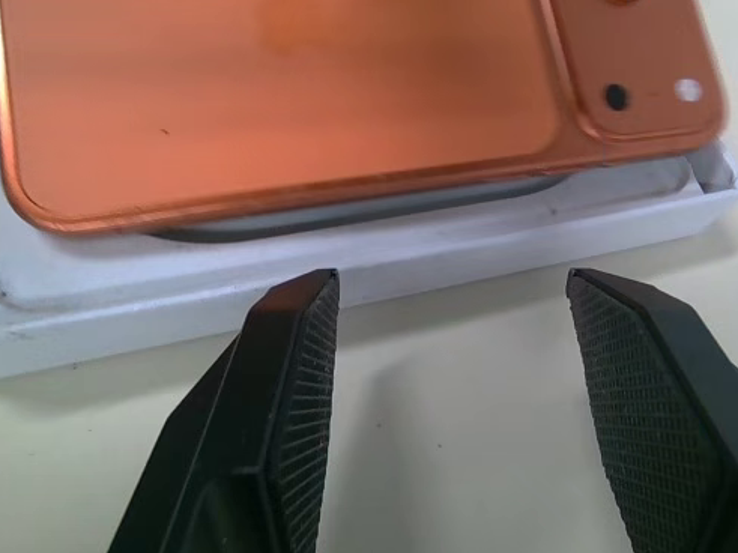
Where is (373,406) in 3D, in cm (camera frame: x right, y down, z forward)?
(0.1, 2.9, 13.3)

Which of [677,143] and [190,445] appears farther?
[677,143]

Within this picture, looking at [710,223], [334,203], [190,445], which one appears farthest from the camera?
[710,223]

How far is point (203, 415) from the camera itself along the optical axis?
66mm

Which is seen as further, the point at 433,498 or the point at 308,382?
the point at 433,498

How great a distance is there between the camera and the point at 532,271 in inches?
6.04

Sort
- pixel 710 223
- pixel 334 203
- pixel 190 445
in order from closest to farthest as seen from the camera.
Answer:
pixel 190 445 → pixel 334 203 → pixel 710 223

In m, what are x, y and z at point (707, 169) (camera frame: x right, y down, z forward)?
(0.094, -0.030, 0.157)

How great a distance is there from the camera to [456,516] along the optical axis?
0.12m

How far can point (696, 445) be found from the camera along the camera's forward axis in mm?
60

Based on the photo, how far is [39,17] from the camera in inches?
4.46

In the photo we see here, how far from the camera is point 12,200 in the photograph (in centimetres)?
10.5

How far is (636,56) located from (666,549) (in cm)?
11.3

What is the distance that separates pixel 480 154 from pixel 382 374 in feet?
0.18

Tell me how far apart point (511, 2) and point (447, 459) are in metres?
0.11

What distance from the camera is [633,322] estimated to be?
7.3 cm

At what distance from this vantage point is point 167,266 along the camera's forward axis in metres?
0.12

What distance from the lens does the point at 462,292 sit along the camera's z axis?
0.488ft

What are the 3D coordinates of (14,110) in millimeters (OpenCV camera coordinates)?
(-64, -30, 109)

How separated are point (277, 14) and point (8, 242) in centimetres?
7.2

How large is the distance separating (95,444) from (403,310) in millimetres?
71
